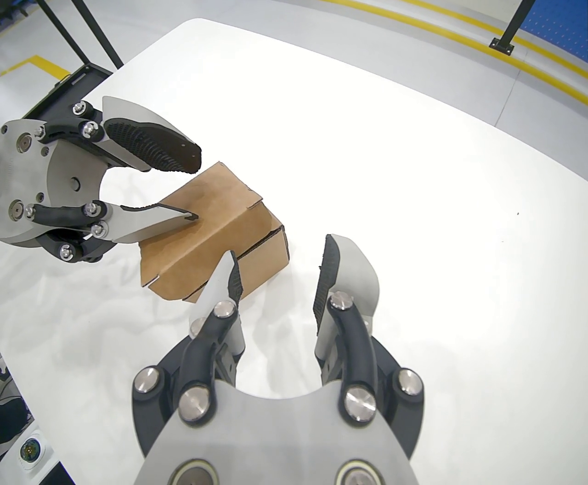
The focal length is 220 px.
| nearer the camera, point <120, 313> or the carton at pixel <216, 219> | carton at pixel <216, 219> |
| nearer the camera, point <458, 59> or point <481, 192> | point <481, 192> |
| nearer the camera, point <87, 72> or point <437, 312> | point <437, 312> |
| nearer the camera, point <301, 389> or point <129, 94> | point <301, 389> |
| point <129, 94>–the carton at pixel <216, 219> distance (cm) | 38.2 |
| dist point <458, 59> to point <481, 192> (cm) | 160.6 |
